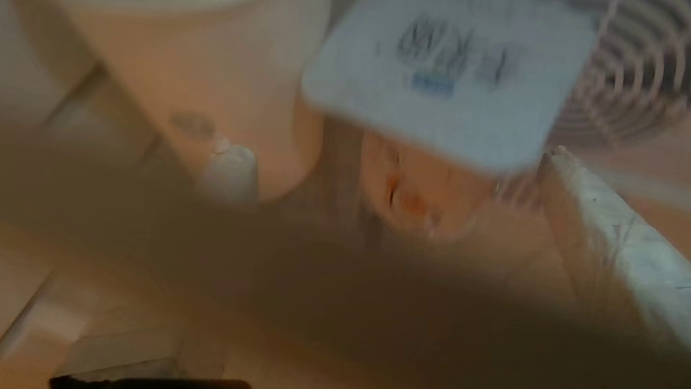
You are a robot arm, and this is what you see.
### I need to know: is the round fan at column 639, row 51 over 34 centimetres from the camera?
no

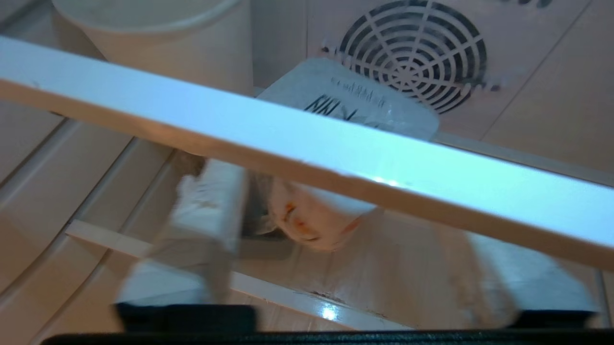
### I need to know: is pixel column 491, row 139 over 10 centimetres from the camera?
yes

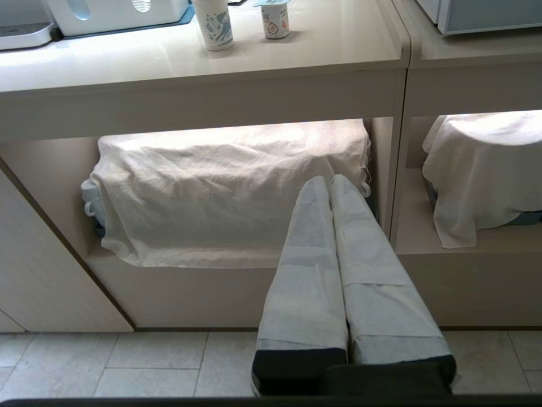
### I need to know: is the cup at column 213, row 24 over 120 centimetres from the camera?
no

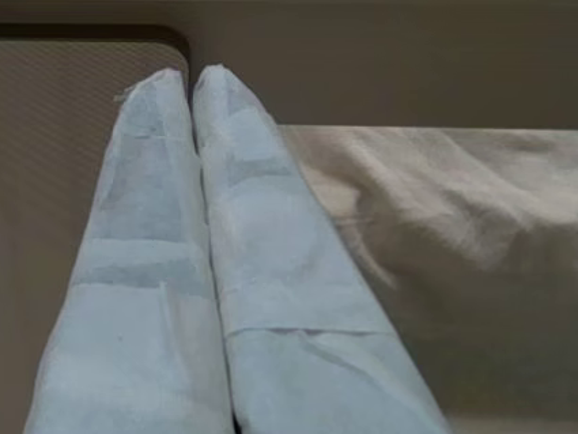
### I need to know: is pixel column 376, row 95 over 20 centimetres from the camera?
yes

